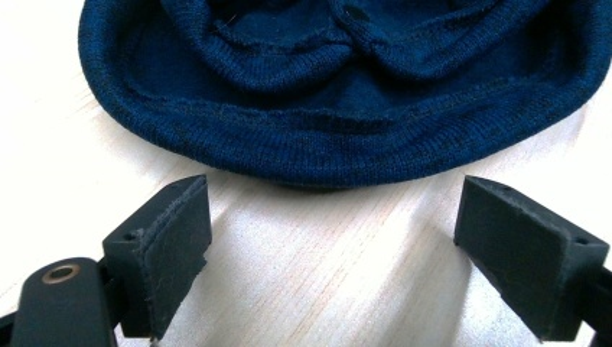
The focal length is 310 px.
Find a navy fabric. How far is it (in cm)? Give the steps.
Pixel: (329, 93)
Edge pixels: (94, 93), (592, 93)
Size in the image = 592 - 94 = 498 px
Physical size ~ 16.7 cm
Depth = focal length * physical size / size in the image = 310 * 16.7 / 498 = 10.4 cm
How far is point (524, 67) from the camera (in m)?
0.12
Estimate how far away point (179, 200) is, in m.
0.07
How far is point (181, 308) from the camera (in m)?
0.10
